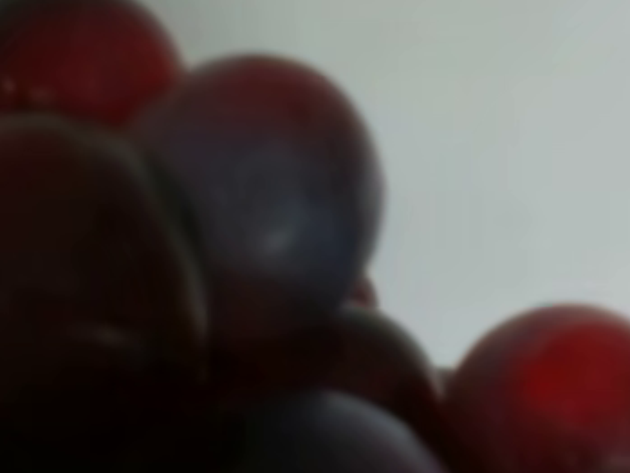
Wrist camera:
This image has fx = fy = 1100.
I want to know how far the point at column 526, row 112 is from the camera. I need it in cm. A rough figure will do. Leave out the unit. 36
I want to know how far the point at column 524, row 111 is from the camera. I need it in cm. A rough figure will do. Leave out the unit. 36
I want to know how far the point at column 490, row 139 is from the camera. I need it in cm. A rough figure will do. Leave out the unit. 36
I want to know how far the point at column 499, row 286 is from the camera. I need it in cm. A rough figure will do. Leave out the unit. 37
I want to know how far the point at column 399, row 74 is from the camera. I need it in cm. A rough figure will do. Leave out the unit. 36
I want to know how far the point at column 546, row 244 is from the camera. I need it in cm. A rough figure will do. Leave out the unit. 37
